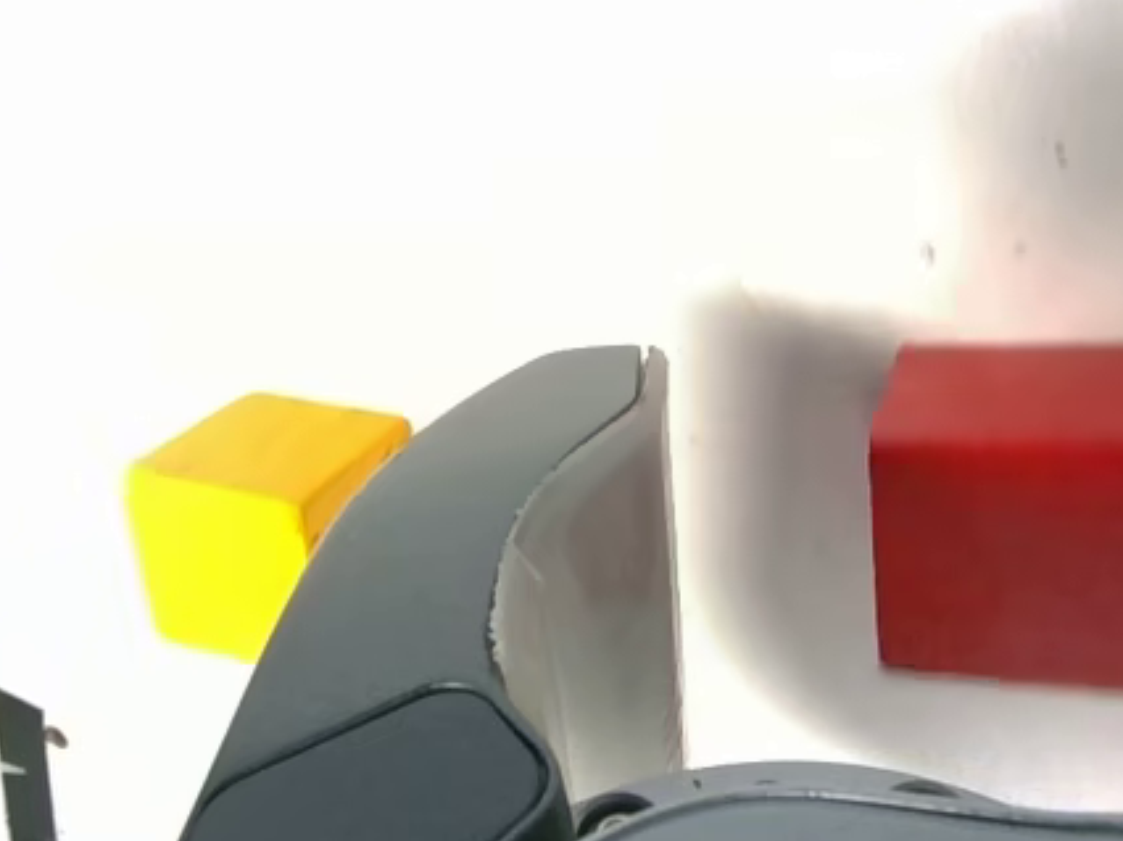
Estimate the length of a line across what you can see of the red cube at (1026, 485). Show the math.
True size ≈ 5.3 cm
Endpoints: (1026, 346), (1026, 681)
Apparent size = 681 − 346 = 335 px
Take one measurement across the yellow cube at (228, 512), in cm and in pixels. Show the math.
True size ≈ 5.3 cm
Endpoints: (156, 619), (305, 401)
Apparent size = √((305 − 156)² + (619 − 401)²) = 264 px
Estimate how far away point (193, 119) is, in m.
0.201
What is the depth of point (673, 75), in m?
0.168
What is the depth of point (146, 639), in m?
0.277
